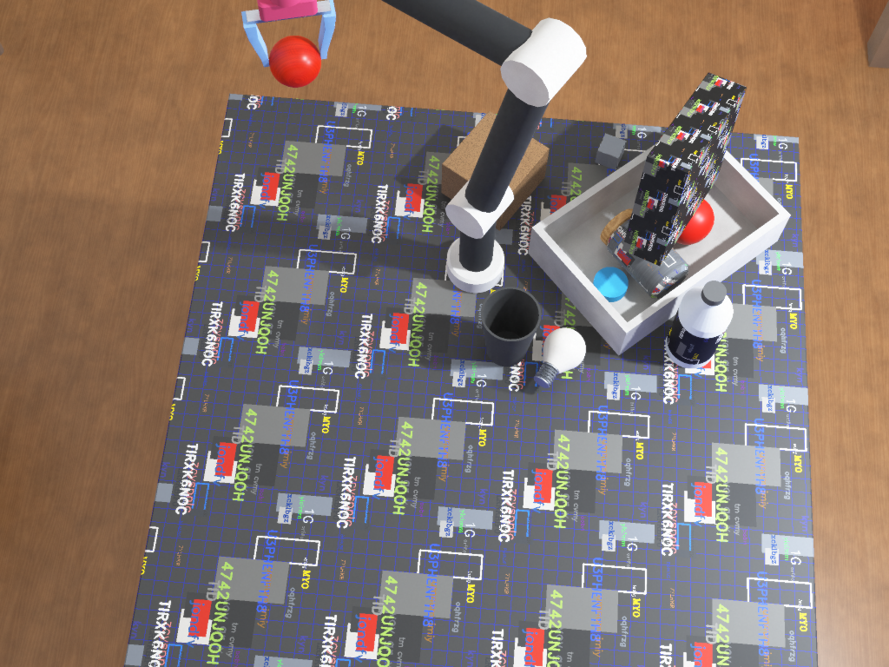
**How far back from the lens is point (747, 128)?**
2.92 m

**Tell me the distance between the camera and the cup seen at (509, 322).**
1.76 m

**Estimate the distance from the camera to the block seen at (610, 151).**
1.87 m

